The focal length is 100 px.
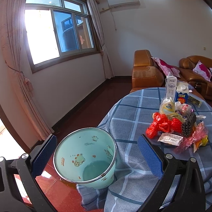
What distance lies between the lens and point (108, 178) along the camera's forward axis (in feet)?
0.93

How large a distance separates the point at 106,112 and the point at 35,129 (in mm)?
1061

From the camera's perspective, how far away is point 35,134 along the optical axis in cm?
93.7

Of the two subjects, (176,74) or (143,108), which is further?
(176,74)

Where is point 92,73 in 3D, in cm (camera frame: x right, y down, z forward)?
(-28.7, -70.7, 209.1)

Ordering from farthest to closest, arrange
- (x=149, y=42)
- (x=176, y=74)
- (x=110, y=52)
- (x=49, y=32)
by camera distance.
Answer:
1. (x=110, y=52)
2. (x=149, y=42)
3. (x=176, y=74)
4. (x=49, y=32)

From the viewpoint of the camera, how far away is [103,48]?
2.26 meters

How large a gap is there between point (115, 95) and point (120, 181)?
1892 mm

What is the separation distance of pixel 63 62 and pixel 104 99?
1043 millimetres

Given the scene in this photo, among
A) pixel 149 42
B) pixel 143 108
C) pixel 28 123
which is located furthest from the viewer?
pixel 149 42

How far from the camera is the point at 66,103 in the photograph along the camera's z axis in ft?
4.85

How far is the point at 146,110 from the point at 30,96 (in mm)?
1010

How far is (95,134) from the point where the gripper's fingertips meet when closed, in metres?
0.28

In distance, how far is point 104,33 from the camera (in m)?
2.24

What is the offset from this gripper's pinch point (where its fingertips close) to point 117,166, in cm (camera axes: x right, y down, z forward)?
(5.4, 16.2, 15.5)

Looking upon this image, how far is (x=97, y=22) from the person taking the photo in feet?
5.96

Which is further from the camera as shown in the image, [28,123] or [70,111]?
[70,111]

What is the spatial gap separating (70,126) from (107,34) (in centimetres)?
249.0

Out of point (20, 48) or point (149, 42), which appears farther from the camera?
point (149, 42)

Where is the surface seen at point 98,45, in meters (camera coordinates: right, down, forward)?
(-0.164, -1.548, 2.209)

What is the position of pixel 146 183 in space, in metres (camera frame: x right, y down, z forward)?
(0.110, 0.196, 0.186)

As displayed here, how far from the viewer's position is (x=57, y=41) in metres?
1.18

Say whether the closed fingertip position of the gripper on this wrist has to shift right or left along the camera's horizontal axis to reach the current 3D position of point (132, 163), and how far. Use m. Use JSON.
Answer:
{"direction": "right", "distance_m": 0.085}

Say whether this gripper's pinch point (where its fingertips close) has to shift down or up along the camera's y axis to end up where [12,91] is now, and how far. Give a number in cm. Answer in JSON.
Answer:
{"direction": "up", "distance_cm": 18.3}

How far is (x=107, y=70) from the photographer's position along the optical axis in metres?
2.56

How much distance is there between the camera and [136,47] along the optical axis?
222.2 centimetres

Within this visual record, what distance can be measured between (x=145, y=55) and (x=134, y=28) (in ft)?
4.43
